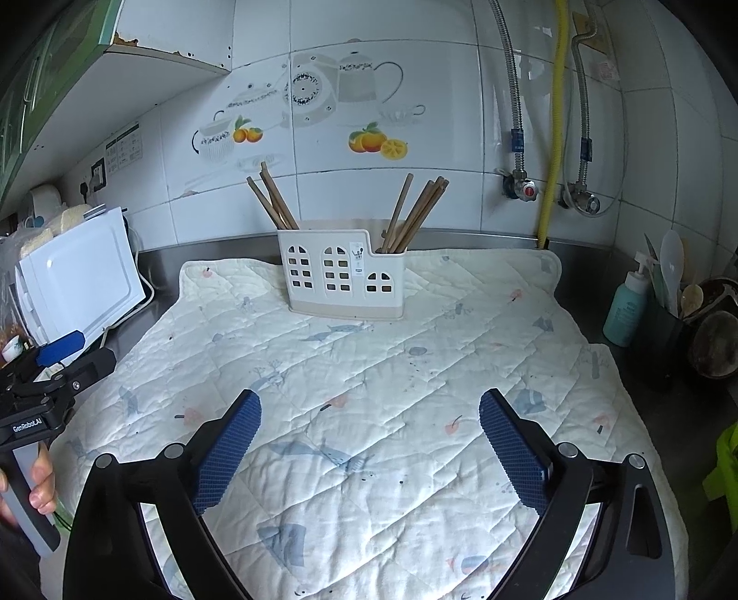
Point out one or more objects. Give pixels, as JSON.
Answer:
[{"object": "bottle", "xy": [625, 314]}]

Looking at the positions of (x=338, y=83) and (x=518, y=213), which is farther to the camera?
(x=518, y=213)

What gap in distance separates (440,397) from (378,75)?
19.58 inches

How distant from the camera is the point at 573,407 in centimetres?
25.0

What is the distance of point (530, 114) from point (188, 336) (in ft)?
2.316

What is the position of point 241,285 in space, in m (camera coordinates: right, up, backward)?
(-0.258, 0.058, -0.532)

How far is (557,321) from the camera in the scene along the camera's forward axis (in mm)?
402

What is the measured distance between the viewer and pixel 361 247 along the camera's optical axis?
0.384 m

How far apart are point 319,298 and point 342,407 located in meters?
0.203

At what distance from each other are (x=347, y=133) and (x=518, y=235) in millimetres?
358

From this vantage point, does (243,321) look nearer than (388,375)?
No

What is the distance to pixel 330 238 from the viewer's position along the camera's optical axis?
0.385 metres

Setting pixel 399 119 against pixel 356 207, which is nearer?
pixel 399 119

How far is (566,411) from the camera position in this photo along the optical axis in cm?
24.8

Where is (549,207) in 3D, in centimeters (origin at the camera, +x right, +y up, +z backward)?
(32.6, 19.2, -41.0)

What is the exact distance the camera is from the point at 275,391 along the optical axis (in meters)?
0.311

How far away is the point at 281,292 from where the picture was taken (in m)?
0.527

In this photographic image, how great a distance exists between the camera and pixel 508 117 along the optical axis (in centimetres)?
35.6
